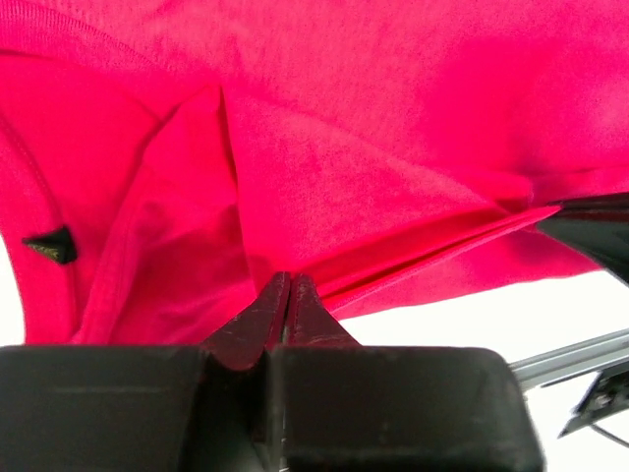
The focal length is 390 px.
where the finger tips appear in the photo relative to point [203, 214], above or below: Below.
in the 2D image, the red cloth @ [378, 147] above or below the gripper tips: Above.
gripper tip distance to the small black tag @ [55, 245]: 4.1 inches.
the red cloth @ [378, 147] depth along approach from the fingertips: 3.3 inches.
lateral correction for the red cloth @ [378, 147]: Right 1.7 inches.
